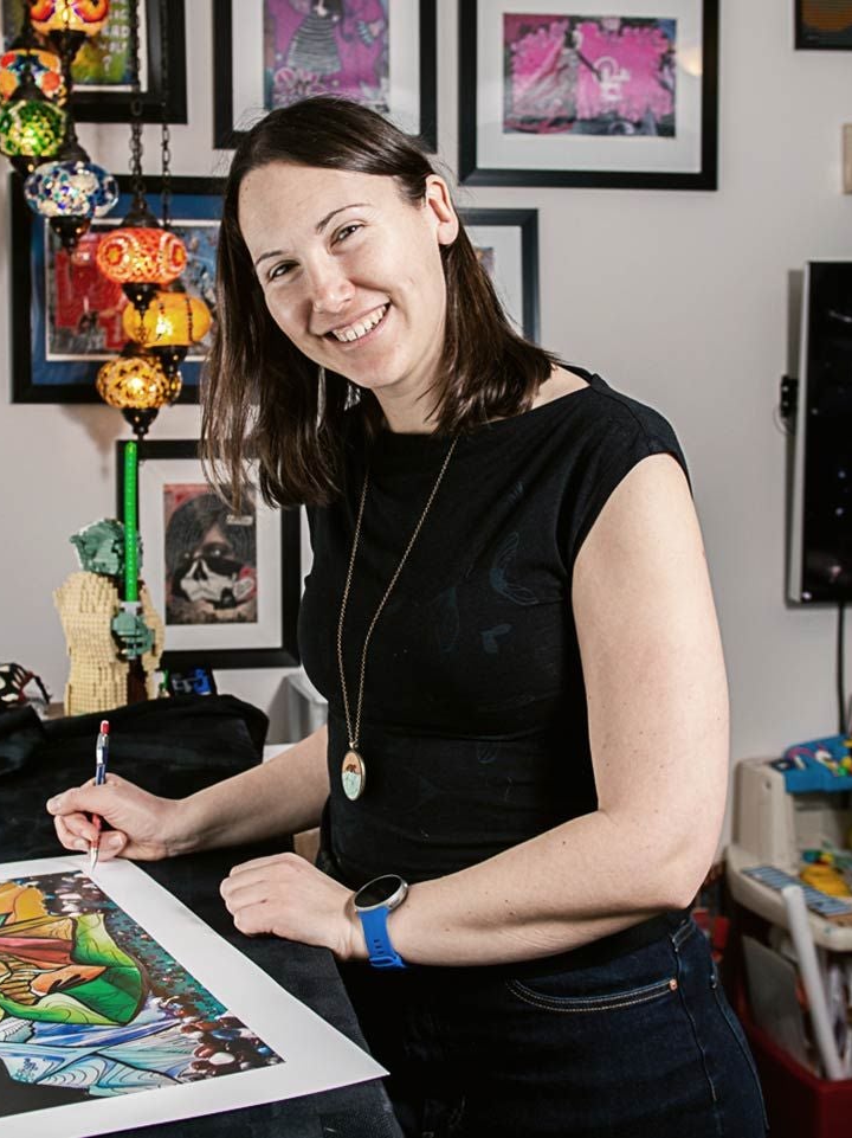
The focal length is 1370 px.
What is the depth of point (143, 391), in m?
2.336
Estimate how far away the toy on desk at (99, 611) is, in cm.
199.0
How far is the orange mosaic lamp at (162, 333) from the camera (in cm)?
225.8
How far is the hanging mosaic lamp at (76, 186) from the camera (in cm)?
213.7
